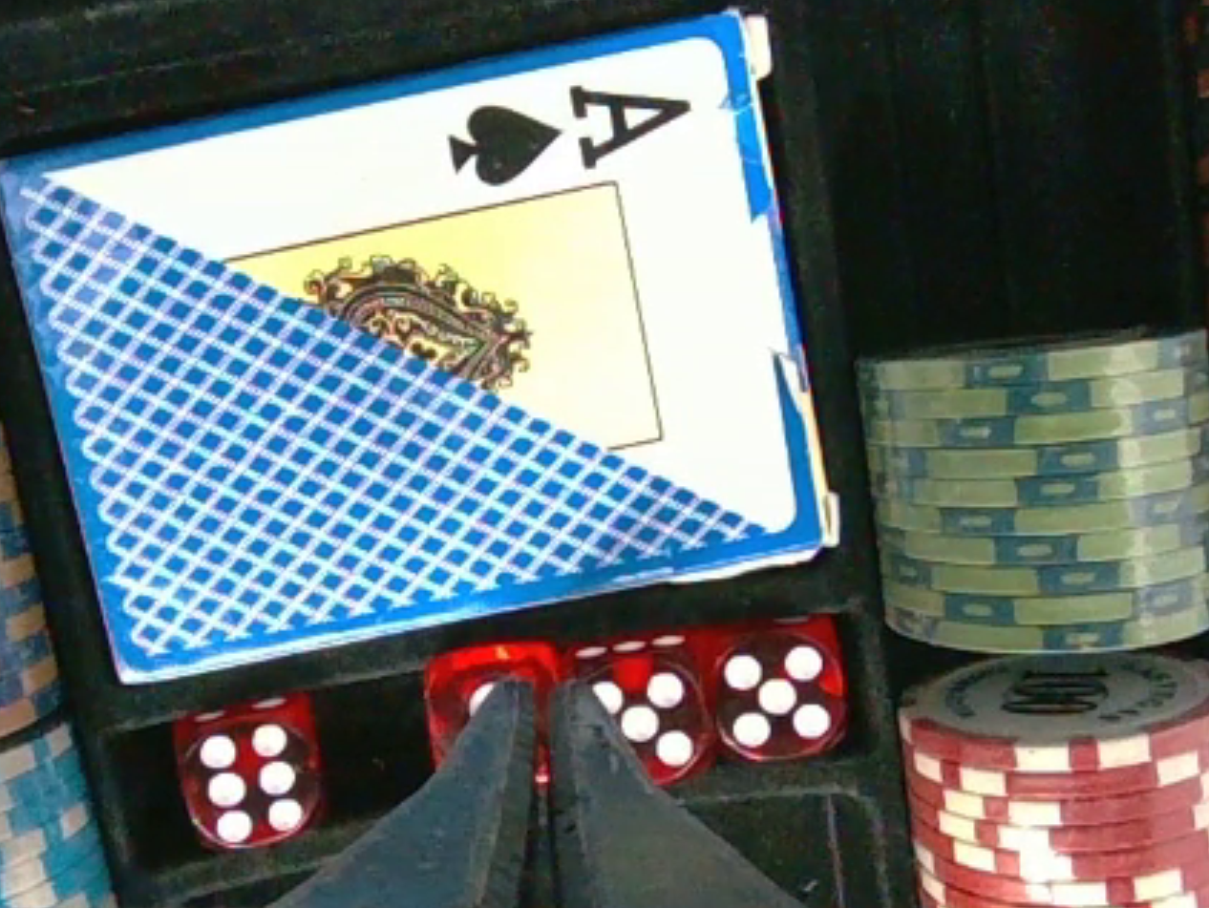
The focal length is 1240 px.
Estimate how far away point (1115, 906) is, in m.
0.141
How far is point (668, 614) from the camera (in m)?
0.158
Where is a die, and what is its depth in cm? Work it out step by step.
Location: (250, 749)
Edge pixels: (181, 787), (319, 764)
Span in the image = √((319 − 181)² + (787 − 764)²) = 140 px
Actual span ≈ 1.8 cm
Depth = focal length × actual span ÷ span in the image = 1240 × 1.8 ÷ 140 = 15.9 cm
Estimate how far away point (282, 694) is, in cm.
16.0
